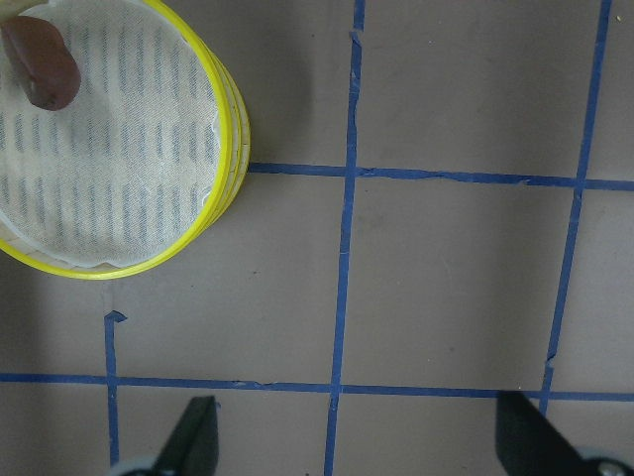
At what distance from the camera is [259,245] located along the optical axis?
47.9 cm

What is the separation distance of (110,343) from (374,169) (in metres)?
0.34

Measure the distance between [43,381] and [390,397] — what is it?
0.38 m

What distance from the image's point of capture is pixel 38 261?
358 mm

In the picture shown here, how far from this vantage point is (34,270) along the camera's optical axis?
0.48 metres

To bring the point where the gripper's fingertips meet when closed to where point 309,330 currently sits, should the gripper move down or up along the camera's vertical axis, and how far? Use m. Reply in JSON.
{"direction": "down", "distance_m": 0.043}

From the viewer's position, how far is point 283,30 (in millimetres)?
438

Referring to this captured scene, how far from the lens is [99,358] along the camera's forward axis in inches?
19.68

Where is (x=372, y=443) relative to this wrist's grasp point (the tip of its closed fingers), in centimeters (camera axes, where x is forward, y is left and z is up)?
(36.7, -5.0, -17.8)

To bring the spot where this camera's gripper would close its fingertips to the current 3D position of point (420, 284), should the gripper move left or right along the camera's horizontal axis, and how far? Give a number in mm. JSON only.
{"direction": "right", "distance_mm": 96}

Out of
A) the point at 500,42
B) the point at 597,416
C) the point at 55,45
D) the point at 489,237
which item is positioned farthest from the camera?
the point at 597,416

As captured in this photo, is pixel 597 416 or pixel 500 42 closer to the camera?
pixel 500 42

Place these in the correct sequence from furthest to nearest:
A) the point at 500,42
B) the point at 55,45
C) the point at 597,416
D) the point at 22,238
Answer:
the point at 597,416, the point at 500,42, the point at 22,238, the point at 55,45

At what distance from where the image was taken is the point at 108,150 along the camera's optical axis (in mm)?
374

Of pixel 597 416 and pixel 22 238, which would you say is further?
pixel 597 416

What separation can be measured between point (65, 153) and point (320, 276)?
0.26 metres

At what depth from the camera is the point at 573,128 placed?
462mm

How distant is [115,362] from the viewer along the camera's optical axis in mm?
501

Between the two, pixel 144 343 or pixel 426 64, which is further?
pixel 144 343

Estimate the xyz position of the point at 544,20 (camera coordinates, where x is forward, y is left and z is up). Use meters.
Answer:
(0.440, -0.216, 0.209)

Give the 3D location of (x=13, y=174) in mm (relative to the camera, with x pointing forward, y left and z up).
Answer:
(366, 244, 51)

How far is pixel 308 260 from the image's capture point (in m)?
0.48

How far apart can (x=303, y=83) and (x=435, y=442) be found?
42.0 cm

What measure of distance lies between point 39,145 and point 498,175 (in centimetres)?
41.9

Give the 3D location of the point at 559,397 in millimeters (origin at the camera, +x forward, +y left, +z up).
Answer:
(521, -272, -180)

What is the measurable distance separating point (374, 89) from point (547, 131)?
179mm

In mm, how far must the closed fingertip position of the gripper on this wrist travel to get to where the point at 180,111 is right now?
288
